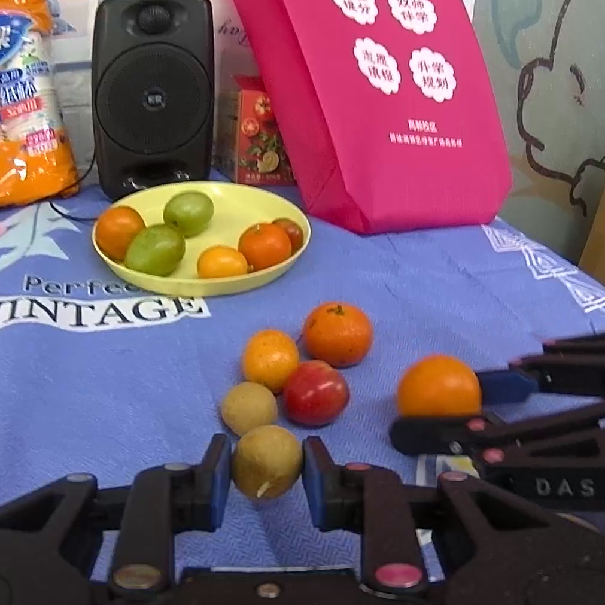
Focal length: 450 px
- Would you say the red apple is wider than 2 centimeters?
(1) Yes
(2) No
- 1
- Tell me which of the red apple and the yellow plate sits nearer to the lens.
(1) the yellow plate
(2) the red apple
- 2
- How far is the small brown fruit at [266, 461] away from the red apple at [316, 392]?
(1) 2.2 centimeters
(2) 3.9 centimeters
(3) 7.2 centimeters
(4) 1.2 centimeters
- 3
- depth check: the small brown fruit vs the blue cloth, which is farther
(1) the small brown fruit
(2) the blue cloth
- 2
